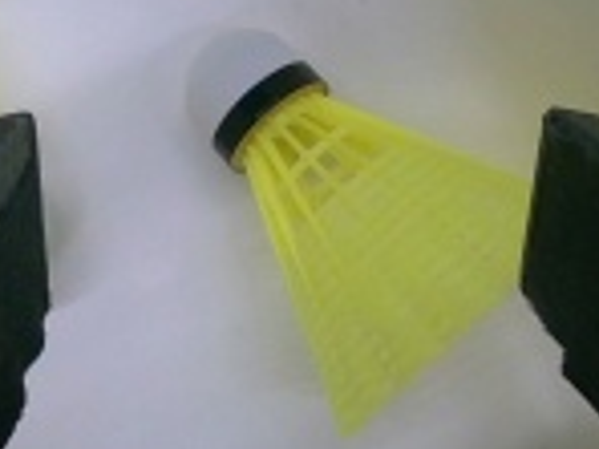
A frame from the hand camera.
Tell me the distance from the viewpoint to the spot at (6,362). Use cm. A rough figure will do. Approximately 9cm
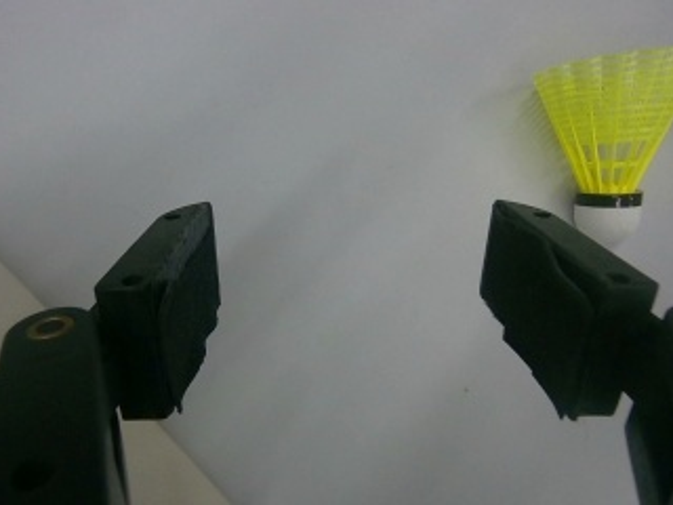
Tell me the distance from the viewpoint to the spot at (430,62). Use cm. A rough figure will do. Approximately 23cm
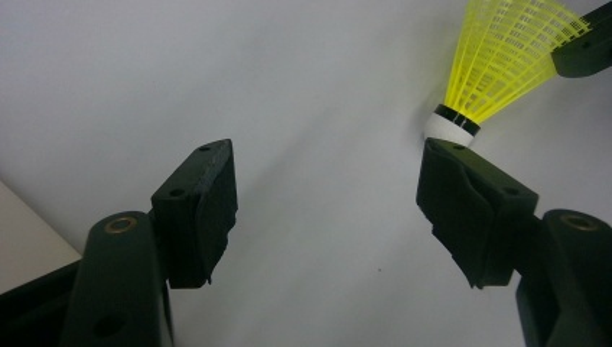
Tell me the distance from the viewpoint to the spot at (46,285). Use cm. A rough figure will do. Approximately 6cm
